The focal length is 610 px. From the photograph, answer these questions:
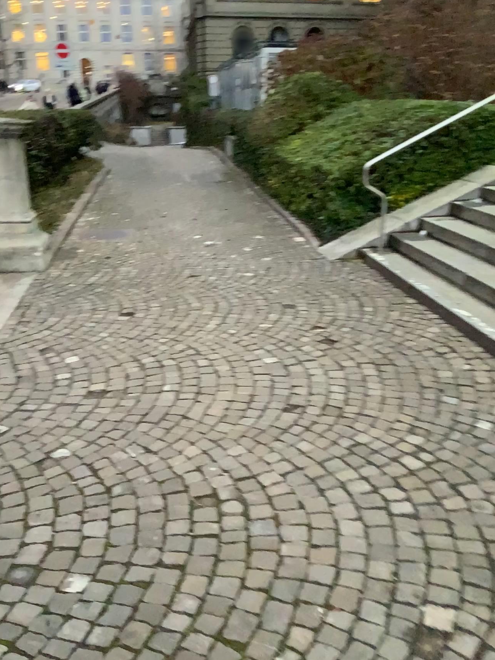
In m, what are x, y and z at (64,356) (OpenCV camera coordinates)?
(-1.24, 0.18, 4.12)

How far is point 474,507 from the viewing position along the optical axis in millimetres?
2513

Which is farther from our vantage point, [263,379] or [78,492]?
[263,379]

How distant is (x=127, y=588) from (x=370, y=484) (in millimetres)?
1133

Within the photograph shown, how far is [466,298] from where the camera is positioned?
4740 mm

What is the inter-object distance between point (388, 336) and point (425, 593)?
252 cm

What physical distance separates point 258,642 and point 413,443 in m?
1.44

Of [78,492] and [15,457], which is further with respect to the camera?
[15,457]

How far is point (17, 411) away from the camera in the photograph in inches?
133

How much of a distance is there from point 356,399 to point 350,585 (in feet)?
4.86

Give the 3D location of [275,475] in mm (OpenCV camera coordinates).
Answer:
(124, 653, 2741)

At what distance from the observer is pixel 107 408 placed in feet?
11.1

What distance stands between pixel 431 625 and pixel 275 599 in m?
0.50

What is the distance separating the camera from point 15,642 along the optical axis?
190 cm

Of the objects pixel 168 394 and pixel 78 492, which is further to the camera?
pixel 168 394

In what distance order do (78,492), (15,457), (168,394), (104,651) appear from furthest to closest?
(168,394) → (15,457) → (78,492) → (104,651)

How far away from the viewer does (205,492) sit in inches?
103

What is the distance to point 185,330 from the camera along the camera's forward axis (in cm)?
456

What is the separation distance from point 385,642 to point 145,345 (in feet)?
9.27

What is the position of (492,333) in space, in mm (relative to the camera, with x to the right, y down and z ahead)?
(1652, 25, 4139)

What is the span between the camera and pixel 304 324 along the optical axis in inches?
182

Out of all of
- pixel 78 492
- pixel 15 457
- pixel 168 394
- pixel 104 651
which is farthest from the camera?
pixel 168 394

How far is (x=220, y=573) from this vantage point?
2.15 m
